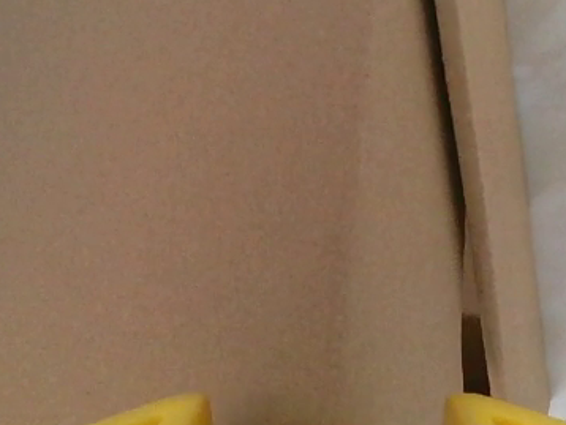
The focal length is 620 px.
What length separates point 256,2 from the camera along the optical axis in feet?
0.41

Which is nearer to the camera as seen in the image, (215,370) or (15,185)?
(215,370)

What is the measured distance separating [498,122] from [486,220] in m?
0.03

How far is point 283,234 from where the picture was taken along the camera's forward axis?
0.11 metres

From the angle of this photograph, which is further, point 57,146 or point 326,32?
point 57,146

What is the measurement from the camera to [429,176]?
120 mm

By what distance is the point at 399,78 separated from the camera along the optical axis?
113 millimetres

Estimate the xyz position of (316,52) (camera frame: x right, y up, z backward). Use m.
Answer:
(0.006, 0.029, -0.114)

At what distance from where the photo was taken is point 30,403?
0.13 metres

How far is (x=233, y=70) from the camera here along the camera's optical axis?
0.12 meters

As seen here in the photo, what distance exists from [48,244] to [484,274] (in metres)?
0.10

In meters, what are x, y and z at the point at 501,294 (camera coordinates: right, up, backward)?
(0.049, -0.018, -0.136)

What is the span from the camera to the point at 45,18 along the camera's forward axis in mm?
177

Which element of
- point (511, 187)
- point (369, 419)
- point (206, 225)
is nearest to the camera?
point (369, 419)

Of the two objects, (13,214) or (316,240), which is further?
(13,214)

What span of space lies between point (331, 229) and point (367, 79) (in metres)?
0.03

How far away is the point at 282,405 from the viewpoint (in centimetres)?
9.7

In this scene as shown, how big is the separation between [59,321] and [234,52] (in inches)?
2.65

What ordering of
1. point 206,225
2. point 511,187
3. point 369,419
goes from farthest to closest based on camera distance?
point 511,187, point 206,225, point 369,419

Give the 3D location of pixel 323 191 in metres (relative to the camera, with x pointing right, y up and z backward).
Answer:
(0.007, 0.003, -0.104)

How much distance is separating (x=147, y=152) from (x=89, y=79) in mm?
35

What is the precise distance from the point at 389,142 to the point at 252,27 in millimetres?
39

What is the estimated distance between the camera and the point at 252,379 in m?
0.10
